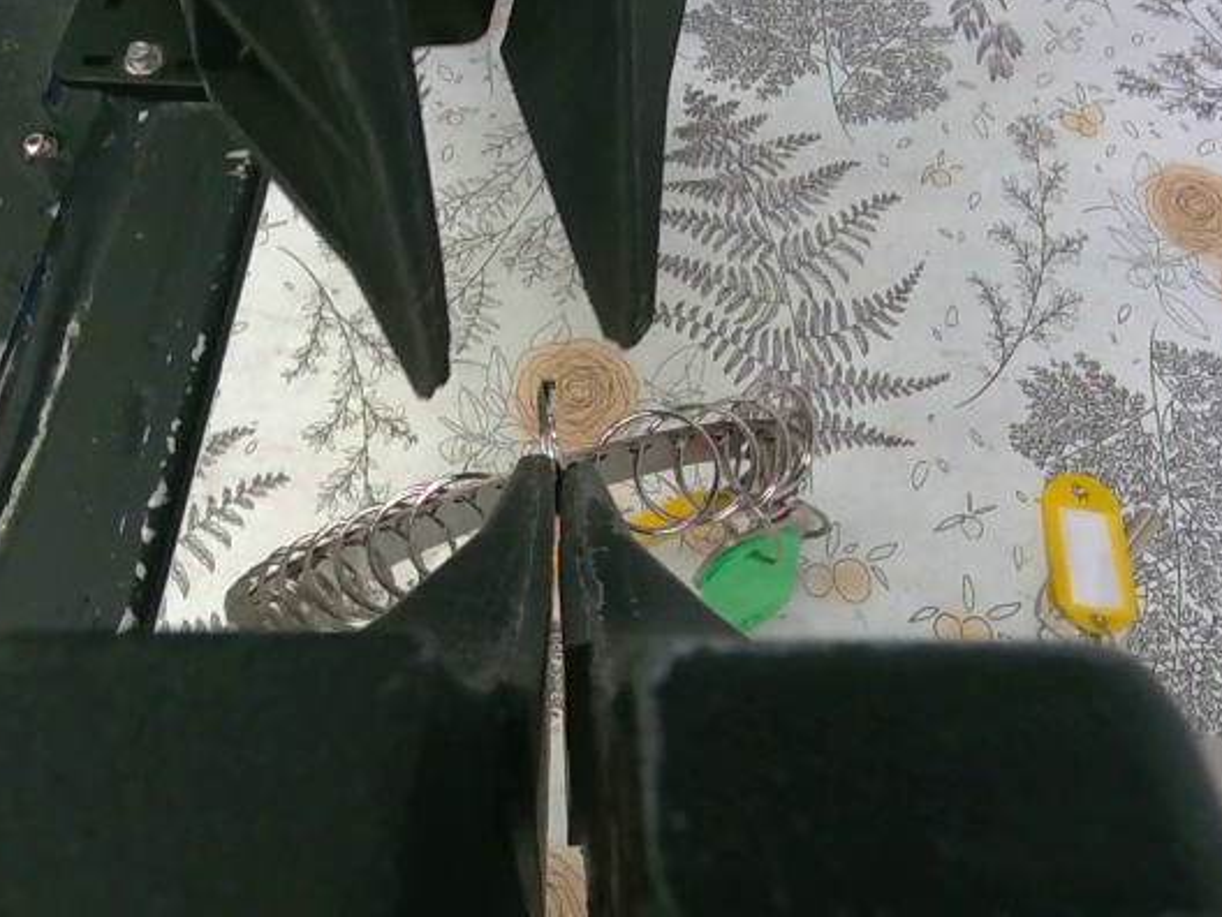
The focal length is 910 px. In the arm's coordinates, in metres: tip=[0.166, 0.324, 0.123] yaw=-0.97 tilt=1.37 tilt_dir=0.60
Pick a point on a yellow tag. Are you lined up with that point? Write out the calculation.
Yellow tag: pixel (1093, 587)
Spot straight below the gripper: (556, 637)
Offset right in the picture ≈ 0.151 m
Offset up in the picture ≈ 0.014 m
Picture right, in the arm's axes = (cos(yaw), sin(yaw)) = (cos(-0.97), sin(-0.97)) = (0.565, -0.825)
Picture up, in the arm's axes = (-sin(yaw), cos(yaw)) = (0.825, 0.565)
Move = offset right × picture right + offset up × picture up = 0.151 × (0.565, -0.825) + 0.014 × (0.825, 0.565) = (0.097, -0.117) m
Target = tip + move = (0.166, 0.324) + (0.097, -0.117) = (0.263, 0.207) m
Length of the move = √(0.097² + (-0.117)²) = 0.152 m
Lined up (within 0.02 m)? 0.152 ≥ 0.02, so no
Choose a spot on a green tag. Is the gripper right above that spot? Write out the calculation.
Green tag: pixel (748, 587)
Spot straight below the gripper: (556, 637)
Offset right in the picture ≈ 0.052 m
Offset up in the picture ≈ 0.013 m
Picture right, in the arm's axes = (cos(yaw), sin(yaw)) = (cos(-0.97), sin(-0.97)) = (0.565, -0.825)
Picture up, in the arm's axes = (-sin(yaw), cos(yaw)) = (0.825, 0.565)
Move = offset right × picture right + offset up × picture up = 0.052 × (0.565, -0.825) + 0.013 × (0.825, 0.565) = (0.040, -0.036) m
Target = tip + move = (0.166, 0.324) + (0.040, -0.036) = (0.206, 0.288) m
Length of the move = √(0.040² + (-0.036)²) = 0.054 m
Lined up (within 0.02 m)? 0.054 ≥ 0.02, so no
